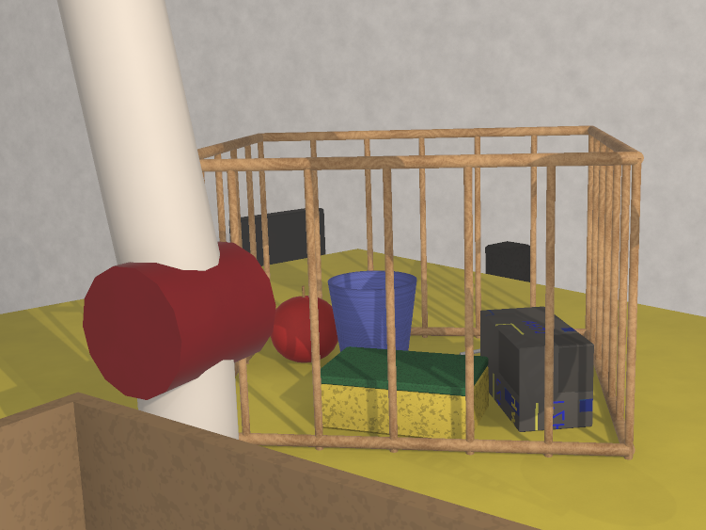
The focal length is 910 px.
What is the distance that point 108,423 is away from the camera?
36.3cm

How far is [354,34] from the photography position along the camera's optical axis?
112.90 inches

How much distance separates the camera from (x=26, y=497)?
36.2 cm

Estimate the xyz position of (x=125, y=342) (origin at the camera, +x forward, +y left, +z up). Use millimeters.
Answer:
(468, 117, -39)

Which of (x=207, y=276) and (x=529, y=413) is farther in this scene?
(x=529, y=413)

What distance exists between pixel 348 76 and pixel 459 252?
2.174 feet

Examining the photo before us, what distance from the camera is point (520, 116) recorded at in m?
2.69

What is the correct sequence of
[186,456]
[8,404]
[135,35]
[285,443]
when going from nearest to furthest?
[186,456] < [135,35] < [285,443] < [8,404]

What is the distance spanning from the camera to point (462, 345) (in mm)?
842

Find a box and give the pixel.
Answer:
(525,368)

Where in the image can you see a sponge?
(417, 393)

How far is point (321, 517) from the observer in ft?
0.98

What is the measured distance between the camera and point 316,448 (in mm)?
619

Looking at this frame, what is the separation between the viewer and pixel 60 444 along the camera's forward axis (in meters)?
0.37

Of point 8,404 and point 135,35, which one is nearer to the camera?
point 135,35

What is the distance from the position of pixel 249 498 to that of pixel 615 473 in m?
0.32

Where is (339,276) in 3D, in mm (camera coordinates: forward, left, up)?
(776, 11, -10)

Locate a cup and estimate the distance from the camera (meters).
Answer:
(369, 309), 0.725 meters

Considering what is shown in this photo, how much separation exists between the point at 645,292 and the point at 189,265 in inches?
92.99

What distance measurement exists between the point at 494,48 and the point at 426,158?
222.9cm
